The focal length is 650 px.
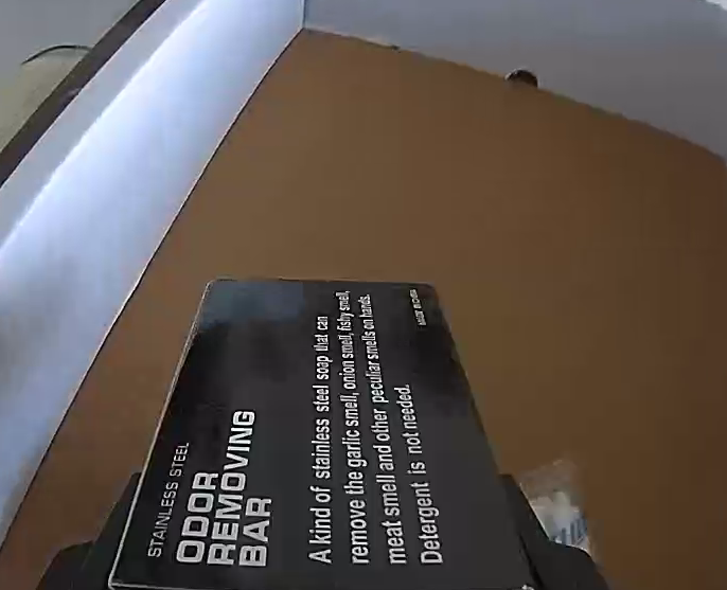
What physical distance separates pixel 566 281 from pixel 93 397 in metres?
0.218

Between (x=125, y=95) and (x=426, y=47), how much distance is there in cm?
23.0

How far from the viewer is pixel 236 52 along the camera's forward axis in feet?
1.049

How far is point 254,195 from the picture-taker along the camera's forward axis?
0.315 m

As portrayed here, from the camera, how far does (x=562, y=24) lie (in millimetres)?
365

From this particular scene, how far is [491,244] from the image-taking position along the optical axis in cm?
31.2

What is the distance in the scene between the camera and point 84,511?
215mm

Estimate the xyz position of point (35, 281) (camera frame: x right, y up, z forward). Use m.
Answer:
(-0.110, 0.005, 0.202)

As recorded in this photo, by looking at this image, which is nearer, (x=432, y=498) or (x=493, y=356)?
(x=432, y=498)

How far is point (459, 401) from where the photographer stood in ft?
0.387

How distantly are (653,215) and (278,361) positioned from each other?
28.4cm

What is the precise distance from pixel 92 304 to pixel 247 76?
0.540ft

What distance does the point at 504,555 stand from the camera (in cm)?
8.6

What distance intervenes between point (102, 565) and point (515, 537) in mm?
59

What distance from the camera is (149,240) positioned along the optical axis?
0.919 feet

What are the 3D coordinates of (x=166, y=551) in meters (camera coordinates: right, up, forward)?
(-0.026, -0.034, 0.080)

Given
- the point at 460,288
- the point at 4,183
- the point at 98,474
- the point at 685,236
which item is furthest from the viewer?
the point at 685,236

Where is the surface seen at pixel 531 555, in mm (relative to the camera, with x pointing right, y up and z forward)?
(26, -39, 91)

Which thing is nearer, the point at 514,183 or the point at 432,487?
the point at 432,487

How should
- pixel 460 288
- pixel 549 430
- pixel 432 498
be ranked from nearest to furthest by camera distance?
1. pixel 432 498
2. pixel 549 430
3. pixel 460 288

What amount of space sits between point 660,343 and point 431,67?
219 millimetres

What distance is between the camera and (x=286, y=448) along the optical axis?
0.104 m

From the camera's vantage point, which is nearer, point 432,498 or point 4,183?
point 432,498
